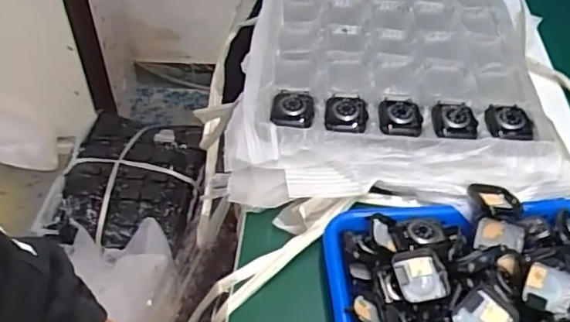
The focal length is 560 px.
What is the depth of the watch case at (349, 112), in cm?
51.3
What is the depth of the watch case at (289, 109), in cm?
51.6
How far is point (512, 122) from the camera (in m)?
0.51
